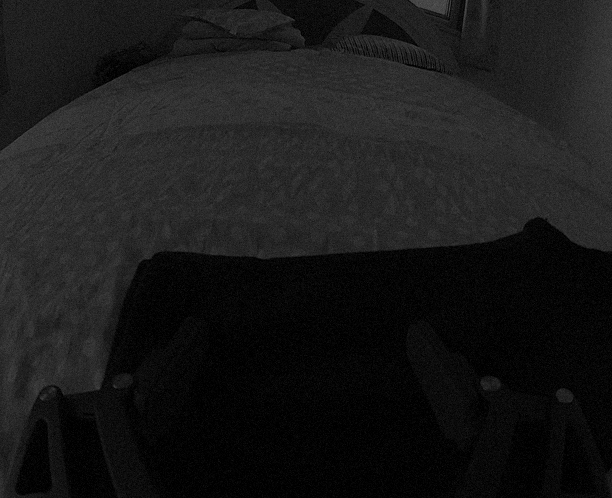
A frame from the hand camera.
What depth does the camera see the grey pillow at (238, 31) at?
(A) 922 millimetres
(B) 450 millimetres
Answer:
A
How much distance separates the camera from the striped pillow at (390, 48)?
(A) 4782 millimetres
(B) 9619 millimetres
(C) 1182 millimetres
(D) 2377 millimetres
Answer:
C
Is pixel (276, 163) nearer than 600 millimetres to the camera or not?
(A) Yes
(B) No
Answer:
A
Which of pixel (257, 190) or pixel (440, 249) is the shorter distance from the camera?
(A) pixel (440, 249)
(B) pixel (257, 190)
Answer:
A
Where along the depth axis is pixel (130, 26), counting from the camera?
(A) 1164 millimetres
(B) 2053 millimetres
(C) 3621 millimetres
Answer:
A
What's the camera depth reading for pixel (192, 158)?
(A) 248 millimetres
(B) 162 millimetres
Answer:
A
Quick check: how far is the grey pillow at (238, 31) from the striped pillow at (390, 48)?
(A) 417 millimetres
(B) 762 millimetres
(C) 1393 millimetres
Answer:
B
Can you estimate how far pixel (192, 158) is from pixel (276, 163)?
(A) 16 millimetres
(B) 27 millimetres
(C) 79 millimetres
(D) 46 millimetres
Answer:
C
